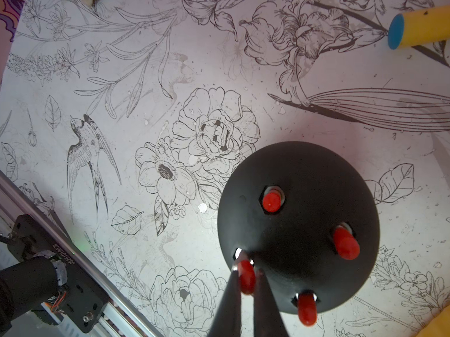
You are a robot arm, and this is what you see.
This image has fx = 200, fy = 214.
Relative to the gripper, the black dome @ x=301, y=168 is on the right.
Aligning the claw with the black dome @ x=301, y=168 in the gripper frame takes 3 centimeters to the right and 4 centimeters up.
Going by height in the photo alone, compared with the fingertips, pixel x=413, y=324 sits lower.
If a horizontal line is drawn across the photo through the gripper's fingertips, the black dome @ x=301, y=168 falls above it.
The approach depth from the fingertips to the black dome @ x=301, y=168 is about 4 centimeters.
